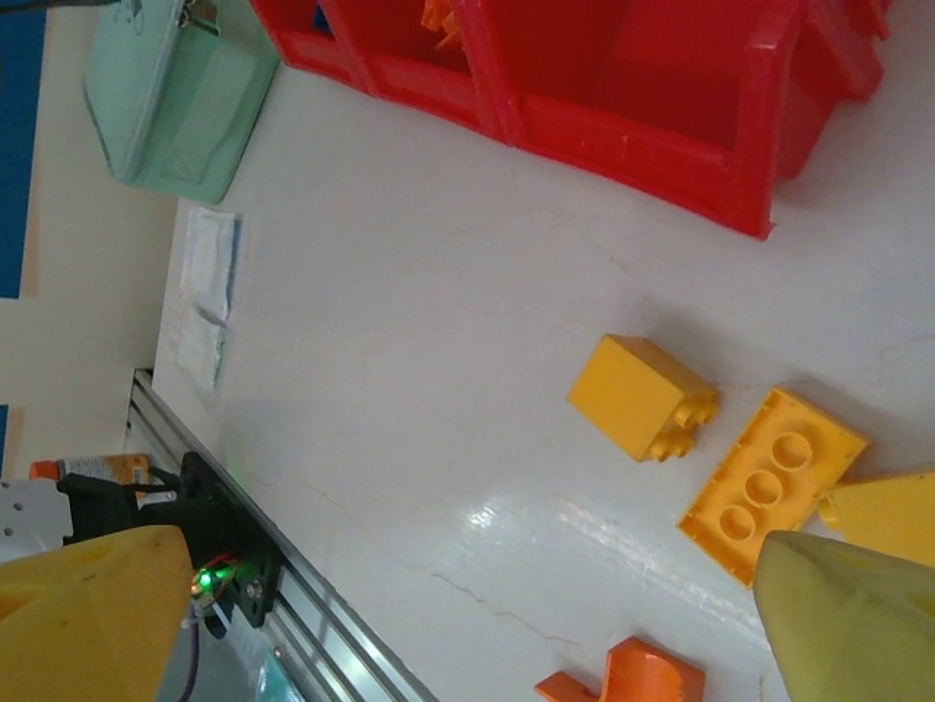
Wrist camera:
Question: If you use the boxy yellow block at pixel <634, 391> as a reference, is the yellow brick at pixel <881, 515> on the left or the right in the photo?
[A] right [B] left
Answer: A

Question: Moving the yellow brick at pixel <881, 515> toward the boxy yellow block at pixel <634, 391>: up or down, as seen in the picture?
[A] up [B] down
Answer: A

